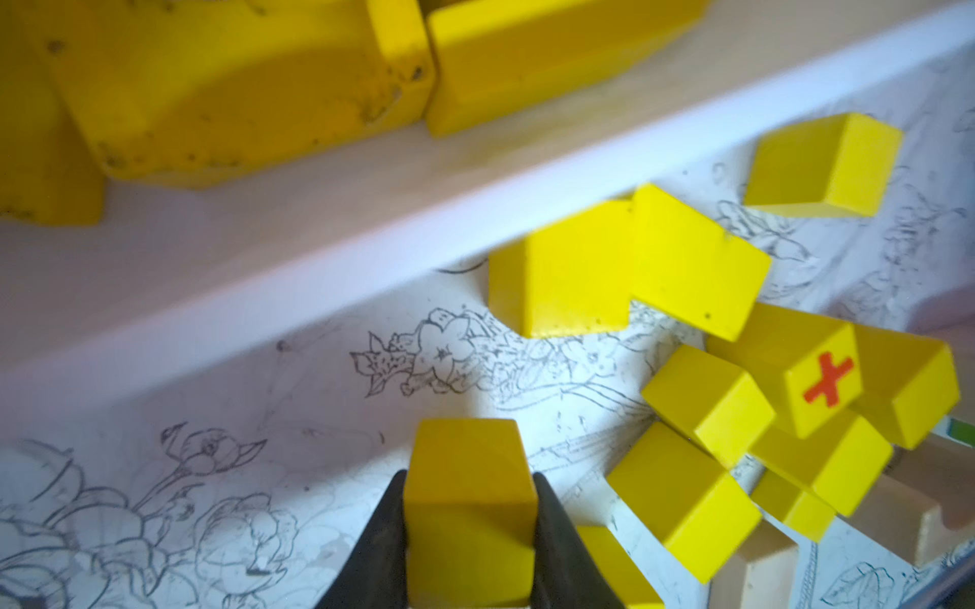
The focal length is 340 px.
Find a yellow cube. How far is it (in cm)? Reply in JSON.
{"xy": [702, 394], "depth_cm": 11.1}
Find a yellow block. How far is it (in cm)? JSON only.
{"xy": [468, 493], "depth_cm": 7.4}
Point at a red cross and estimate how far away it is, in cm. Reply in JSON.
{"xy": [824, 387], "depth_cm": 11.2}
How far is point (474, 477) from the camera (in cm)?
7.9
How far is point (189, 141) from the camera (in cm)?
6.4
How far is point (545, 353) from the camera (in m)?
0.117
